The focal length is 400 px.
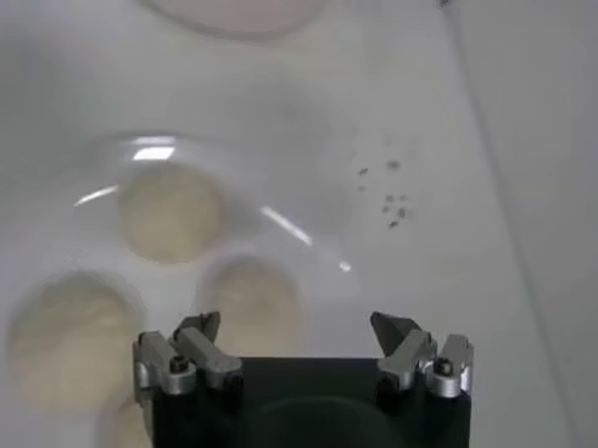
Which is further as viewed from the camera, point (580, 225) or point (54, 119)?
point (580, 225)

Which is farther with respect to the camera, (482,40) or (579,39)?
(482,40)

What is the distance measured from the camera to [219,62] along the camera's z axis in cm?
41.0

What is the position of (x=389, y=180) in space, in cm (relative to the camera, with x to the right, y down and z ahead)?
(9.8, -4.7, 44.3)

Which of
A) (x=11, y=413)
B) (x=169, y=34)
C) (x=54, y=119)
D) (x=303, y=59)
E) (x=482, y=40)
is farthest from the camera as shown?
(x=482, y=40)

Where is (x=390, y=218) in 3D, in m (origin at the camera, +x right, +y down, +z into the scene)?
(0.096, -0.006, 0.428)

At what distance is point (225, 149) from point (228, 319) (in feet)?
0.527

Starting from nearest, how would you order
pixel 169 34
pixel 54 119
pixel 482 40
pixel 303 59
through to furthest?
pixel 54 119, pixel 169 34, pixel 303 59, pixel 482 40

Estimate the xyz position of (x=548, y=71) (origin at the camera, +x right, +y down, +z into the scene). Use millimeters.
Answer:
(276, -169, 453)

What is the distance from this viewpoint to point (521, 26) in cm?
48.3

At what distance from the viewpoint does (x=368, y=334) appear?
1.200 ft

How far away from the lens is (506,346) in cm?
42.7

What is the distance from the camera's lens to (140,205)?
323 mm

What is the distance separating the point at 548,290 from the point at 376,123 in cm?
26.4

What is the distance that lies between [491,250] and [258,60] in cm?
33.5

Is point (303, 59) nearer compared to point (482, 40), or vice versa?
point (303, 59)

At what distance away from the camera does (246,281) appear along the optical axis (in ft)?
1.123

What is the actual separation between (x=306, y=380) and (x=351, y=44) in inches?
17.35

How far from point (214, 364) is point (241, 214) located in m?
0.217

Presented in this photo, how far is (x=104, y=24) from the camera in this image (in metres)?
0.375

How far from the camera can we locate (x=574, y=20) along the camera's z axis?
0.430 meters

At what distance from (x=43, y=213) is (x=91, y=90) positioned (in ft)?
0.424

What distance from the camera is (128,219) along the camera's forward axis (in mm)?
317
